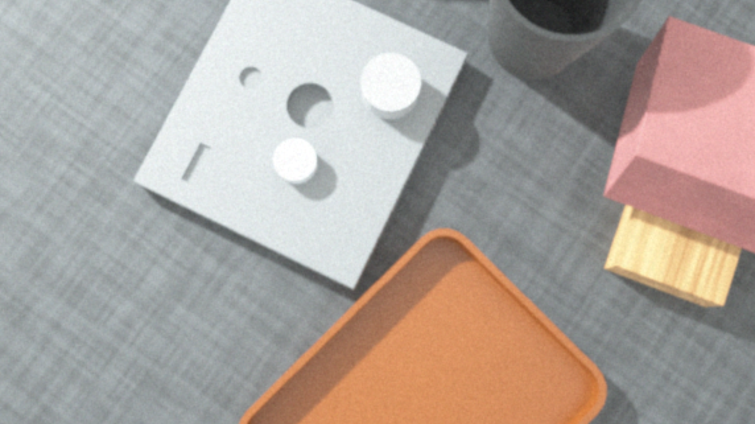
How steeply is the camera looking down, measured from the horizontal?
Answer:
~82°
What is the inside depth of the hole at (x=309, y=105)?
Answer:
~0.011 meters
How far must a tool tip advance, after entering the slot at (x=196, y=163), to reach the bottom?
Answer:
~0.003 meters
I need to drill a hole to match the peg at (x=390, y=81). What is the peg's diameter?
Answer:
~0.032 meters
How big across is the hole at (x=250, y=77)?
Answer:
~0.013 meters
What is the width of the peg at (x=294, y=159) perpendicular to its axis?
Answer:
~0.023 meters
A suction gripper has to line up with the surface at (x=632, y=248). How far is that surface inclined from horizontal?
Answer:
~0°
